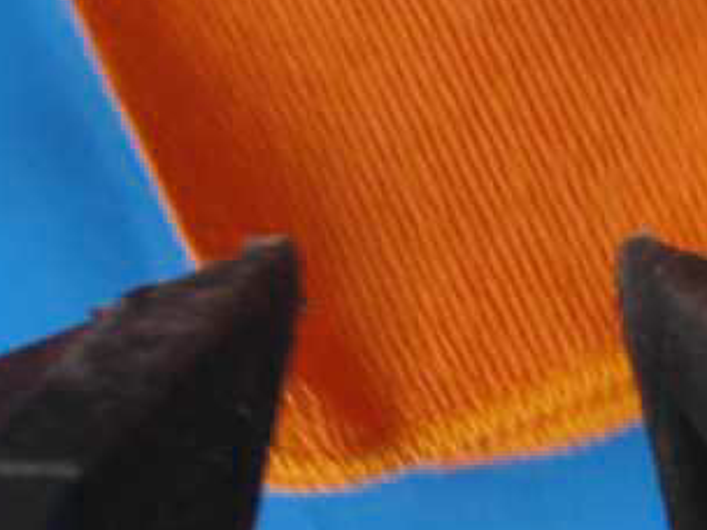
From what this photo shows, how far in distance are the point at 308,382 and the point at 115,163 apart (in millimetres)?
47

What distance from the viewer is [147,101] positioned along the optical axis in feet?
0.759

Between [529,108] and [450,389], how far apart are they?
1.66 inches

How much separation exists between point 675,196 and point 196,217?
0.235ft

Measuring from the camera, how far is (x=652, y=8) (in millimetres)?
205

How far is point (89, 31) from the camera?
23.4 centimetres

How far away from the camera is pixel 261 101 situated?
22.3cm

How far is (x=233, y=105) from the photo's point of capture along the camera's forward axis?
0.225 metres

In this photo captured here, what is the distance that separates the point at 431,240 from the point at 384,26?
32mm

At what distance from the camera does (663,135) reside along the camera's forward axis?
0.676 ft

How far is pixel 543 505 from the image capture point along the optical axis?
220mm

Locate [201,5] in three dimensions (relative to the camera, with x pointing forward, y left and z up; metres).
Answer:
(0.225, 0.023, 0.039)

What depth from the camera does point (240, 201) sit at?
0.226 meters

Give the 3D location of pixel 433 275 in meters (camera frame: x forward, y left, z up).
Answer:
(0.219, -0.012, -0.002)

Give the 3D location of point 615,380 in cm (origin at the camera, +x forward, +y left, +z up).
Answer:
(20.9, -3.6, -1.6)

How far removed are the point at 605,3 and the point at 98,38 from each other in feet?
0.258

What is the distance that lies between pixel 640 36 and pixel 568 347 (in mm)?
45

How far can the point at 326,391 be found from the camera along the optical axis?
0.721 feet
